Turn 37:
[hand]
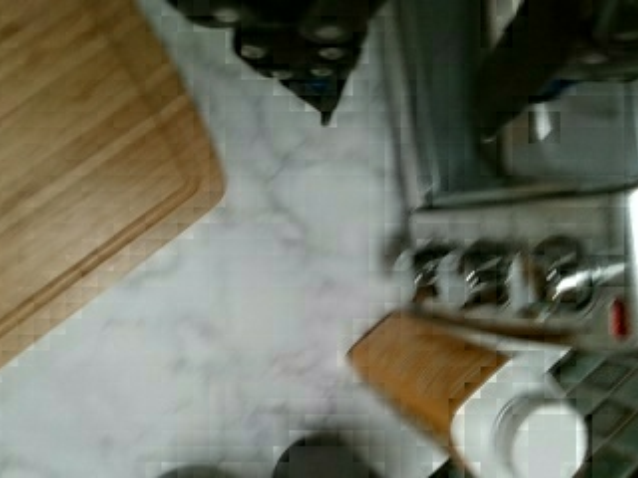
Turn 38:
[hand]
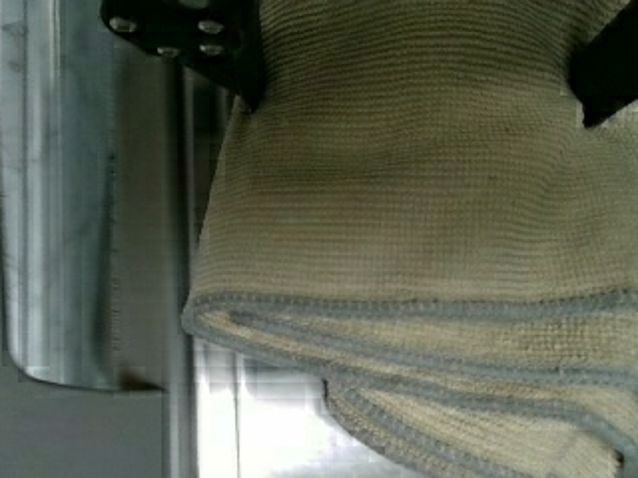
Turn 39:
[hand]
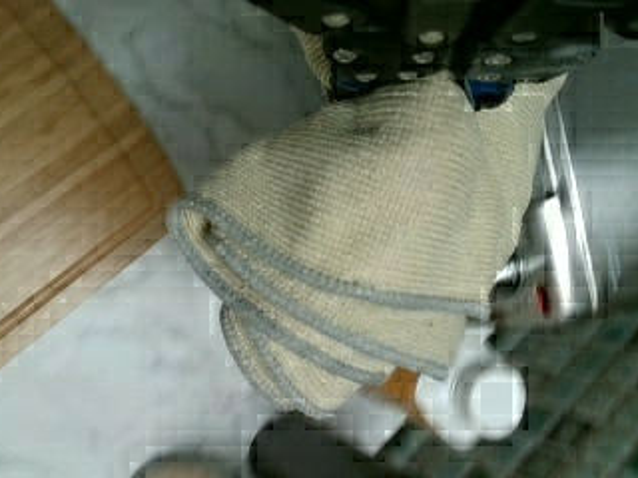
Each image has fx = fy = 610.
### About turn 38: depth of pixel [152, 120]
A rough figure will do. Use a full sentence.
The depth of pixel [152, 120] is 7 in.

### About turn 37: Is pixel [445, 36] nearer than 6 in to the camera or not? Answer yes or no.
no

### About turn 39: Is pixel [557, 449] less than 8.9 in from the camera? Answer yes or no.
no

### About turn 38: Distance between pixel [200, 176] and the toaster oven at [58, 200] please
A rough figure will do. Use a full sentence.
A straight line from pixel [200, 176] to the toaster oven at [58, 200] would be 6 in long.

